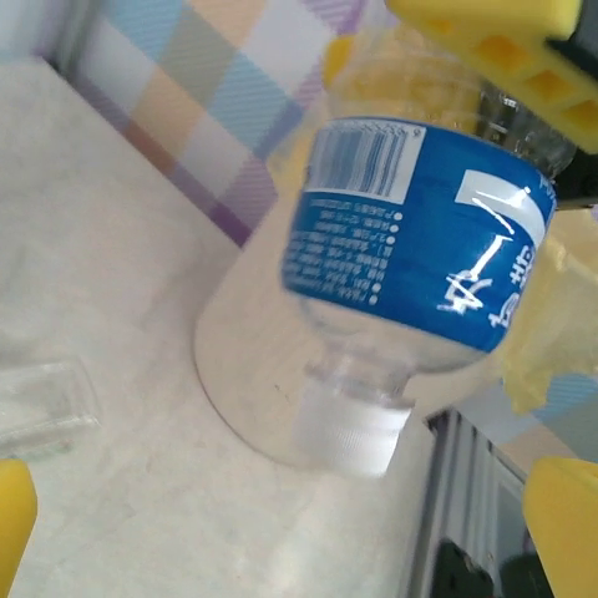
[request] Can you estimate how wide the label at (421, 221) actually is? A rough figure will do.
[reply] Approximately 0.06 meters.
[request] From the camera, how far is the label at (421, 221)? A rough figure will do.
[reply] The camera is 0.11 meters from the label at (421, 221).
